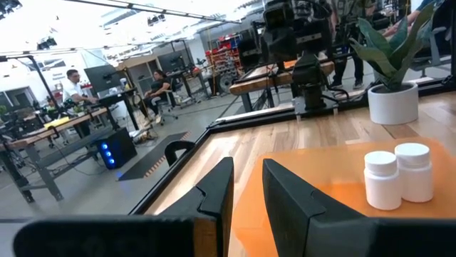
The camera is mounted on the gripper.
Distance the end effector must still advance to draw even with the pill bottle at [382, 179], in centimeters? Approximately 15.9 centimeters
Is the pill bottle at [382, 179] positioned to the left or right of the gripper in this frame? Right
